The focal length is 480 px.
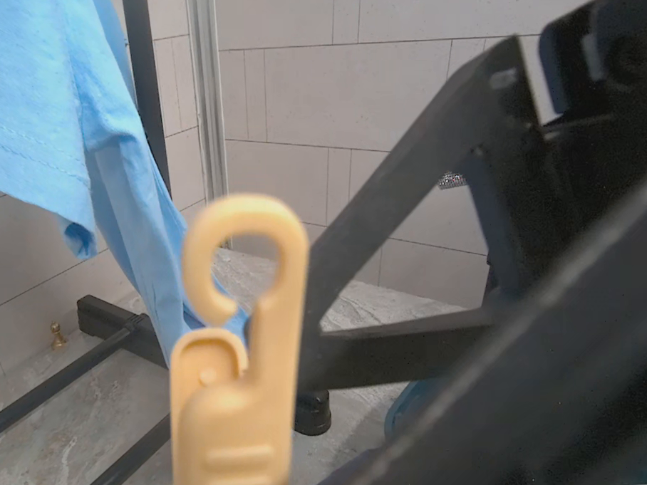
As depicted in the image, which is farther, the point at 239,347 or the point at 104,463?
the point at 104,463

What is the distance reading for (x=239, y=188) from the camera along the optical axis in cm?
87.3

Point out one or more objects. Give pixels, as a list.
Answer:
- peach clothespin (238, 440)

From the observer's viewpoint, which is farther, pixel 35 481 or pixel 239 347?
pixel 35 481

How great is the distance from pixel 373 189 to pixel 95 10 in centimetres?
17.7

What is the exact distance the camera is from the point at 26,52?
0.547ft

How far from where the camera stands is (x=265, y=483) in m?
0.061

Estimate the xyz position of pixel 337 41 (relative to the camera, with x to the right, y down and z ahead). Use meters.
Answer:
(0.009, -0.259, 0.724)

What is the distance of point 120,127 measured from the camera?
0.216 meters

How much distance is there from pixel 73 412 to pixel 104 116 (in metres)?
0.381

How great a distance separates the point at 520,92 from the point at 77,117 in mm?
153

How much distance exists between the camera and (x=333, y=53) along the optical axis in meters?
0.731

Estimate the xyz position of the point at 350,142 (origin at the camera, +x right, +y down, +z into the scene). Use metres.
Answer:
(0.032, -0.136, 0.760)

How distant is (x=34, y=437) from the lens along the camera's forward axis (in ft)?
1.403

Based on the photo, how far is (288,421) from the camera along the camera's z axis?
6.2 cm

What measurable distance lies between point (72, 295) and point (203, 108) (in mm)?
372

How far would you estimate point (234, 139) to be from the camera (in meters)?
0.845

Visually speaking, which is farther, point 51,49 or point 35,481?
point 35,481
